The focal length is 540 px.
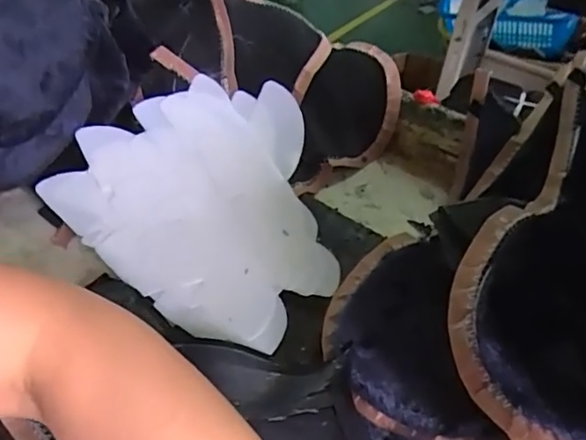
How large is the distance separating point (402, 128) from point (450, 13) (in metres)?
1.757

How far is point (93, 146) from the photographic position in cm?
55.8

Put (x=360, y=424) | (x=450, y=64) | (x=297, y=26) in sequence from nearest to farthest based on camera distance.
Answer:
1. (x=360, y=424)
2. (x=297, y=26)
3. (x=450, y=64)

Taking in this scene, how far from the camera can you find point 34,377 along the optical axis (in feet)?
0.880

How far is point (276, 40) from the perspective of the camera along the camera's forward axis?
77.3cm

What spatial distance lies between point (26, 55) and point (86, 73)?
77 millimetres

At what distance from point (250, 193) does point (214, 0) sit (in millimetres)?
313

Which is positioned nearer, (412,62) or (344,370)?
(344,370)

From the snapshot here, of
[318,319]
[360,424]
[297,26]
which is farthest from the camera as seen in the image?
[297,26]

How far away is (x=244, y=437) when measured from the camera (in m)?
0.277

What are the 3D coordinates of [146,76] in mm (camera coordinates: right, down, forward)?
(-169, -166, 627)

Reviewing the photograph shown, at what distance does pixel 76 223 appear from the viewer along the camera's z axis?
50.7cm

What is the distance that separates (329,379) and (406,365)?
61 mm

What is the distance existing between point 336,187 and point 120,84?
267 mm

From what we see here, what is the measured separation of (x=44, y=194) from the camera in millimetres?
524

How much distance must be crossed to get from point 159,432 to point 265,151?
1.217 ft

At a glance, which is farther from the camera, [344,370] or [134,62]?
[134,62]

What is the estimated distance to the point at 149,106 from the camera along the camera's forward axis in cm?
59.0

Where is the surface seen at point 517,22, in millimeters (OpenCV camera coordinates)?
(816, -717, 1977)

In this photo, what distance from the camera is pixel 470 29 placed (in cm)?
179.6

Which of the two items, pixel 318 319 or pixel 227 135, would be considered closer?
pixel 318 319

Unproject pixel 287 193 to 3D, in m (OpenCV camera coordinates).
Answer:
(-0.006, -0.027, 0.556)

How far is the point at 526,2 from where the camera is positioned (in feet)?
7.074
